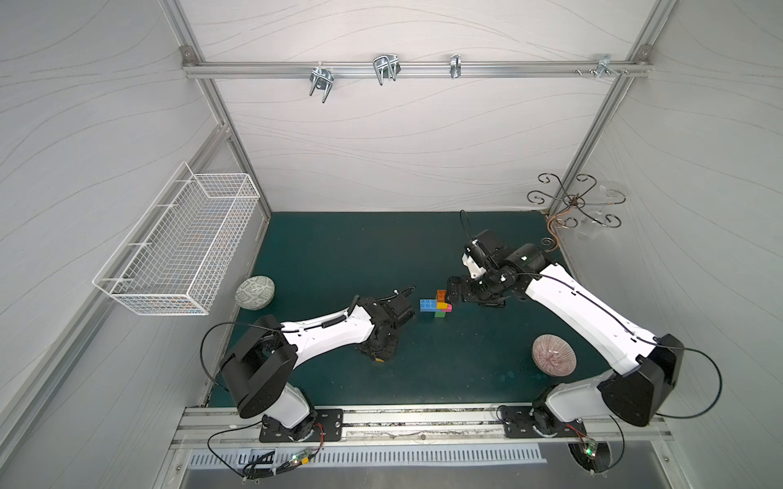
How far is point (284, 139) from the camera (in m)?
1.012
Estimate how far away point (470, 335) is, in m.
0.906
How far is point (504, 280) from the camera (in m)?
0.543
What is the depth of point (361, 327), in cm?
57.9
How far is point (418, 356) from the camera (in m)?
0.863
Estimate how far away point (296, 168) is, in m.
1.095
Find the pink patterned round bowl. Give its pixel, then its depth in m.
(552, 354), 0.850 m
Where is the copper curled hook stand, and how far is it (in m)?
(580, 199), 0.829 m
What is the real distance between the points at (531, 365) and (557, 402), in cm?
20.6
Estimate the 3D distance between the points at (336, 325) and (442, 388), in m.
0.443
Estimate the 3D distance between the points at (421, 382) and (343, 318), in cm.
39.6
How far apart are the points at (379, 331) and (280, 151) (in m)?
0.759
